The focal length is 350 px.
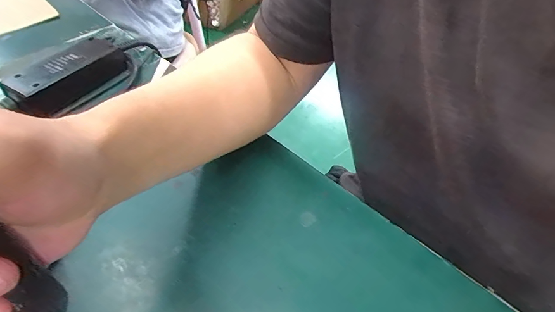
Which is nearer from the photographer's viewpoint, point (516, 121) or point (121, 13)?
point (516, 121)

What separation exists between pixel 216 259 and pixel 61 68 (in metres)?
0.280

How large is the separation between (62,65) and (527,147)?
0.424 meters

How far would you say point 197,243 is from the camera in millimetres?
262

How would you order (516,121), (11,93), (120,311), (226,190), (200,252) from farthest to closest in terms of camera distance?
1. (11,93)
2. (226,190)
3. (200,252)
4. (120,311)
5. (516,121)

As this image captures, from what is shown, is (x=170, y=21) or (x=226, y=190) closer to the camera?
(x=226, y=190)

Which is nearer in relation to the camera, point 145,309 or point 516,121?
point 516,121

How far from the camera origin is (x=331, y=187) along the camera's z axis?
289mm

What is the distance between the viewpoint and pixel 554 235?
0.672 feet

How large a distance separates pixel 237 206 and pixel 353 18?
169mm

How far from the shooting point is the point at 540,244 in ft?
0.702

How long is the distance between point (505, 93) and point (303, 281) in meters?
0.168

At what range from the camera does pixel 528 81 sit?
0.179 metres

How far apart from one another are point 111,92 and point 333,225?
300 millimetres

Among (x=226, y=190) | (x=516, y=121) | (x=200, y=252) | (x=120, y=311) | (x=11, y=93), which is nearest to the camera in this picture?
(x=516, y=121)

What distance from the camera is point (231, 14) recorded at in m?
1.981

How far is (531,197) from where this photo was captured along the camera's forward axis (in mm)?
207

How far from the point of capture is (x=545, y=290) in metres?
0.223

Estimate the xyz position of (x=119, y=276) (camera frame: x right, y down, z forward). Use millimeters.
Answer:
(-108, 83, 245)

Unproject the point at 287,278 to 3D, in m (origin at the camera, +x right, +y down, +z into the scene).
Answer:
(0.007, 0.084, 0.243)

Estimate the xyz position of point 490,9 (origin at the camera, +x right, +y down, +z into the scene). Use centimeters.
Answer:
(11.1, -7.7, 18.3)

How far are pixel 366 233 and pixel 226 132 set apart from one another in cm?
12.7

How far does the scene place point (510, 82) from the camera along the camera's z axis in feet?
0.618
